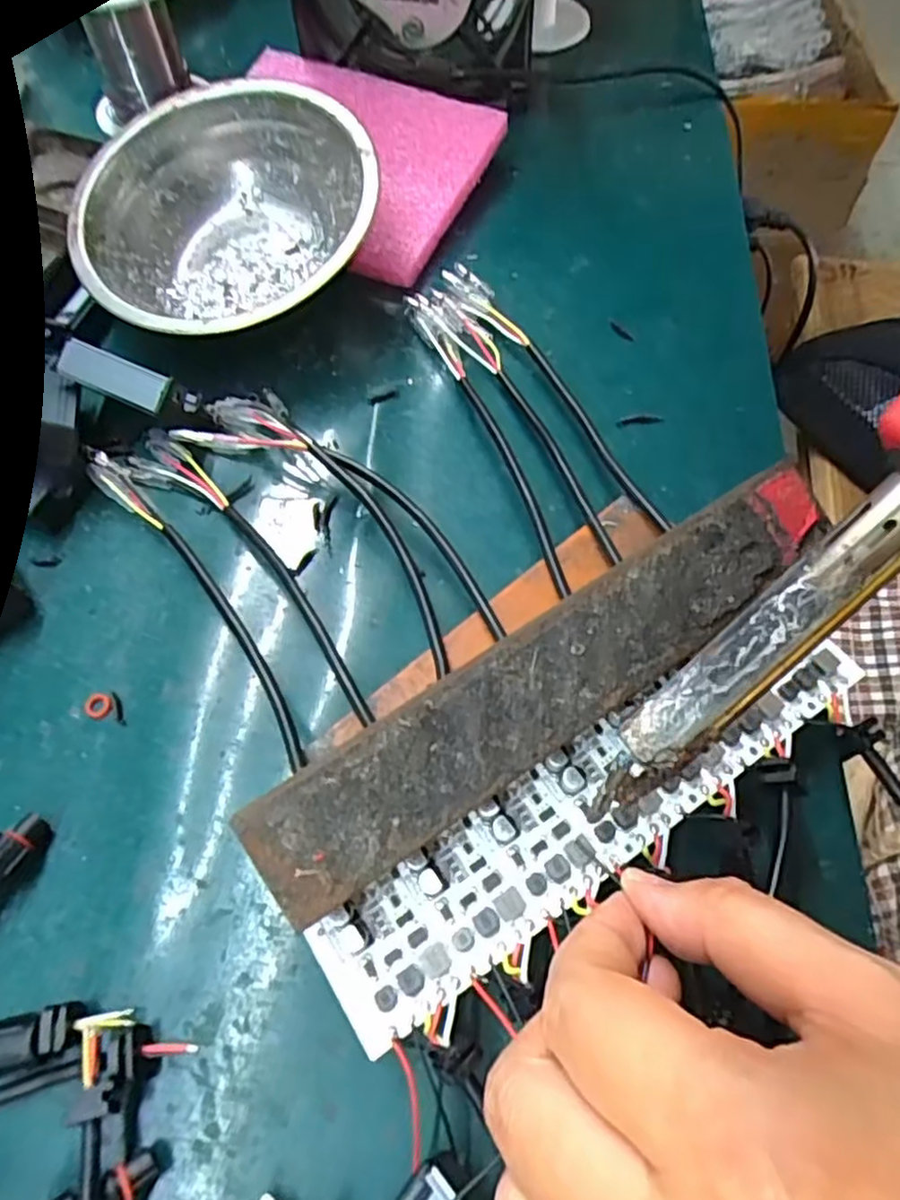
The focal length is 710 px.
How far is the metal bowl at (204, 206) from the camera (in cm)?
30.5
